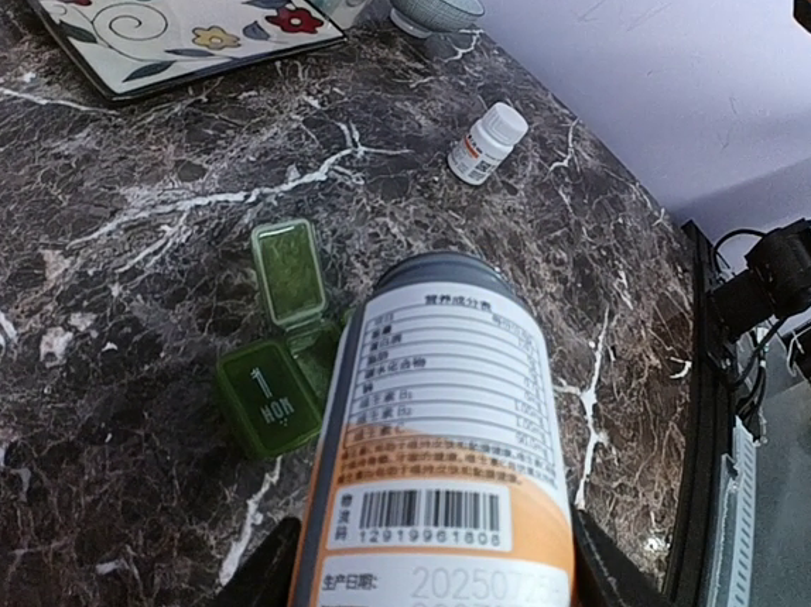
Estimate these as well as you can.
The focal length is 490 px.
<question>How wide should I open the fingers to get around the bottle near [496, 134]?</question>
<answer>2.9 centimetres</answer>
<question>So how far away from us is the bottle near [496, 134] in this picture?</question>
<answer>31.7 centimetres</answer>
